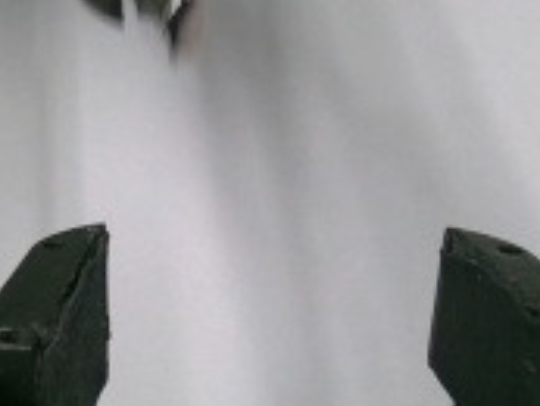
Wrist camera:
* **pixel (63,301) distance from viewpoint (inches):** 3
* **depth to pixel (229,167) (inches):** 10
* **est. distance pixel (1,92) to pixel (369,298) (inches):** 7
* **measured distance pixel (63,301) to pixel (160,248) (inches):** 6
